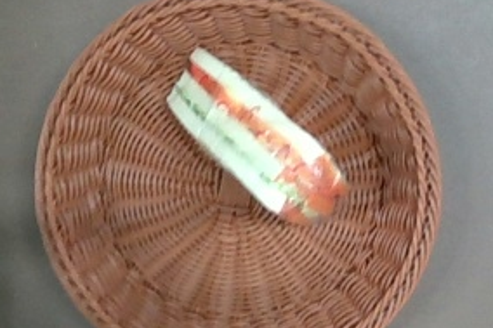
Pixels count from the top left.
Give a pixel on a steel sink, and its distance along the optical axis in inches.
Not in this picture
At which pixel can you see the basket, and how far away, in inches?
(111, 262), 21.0in
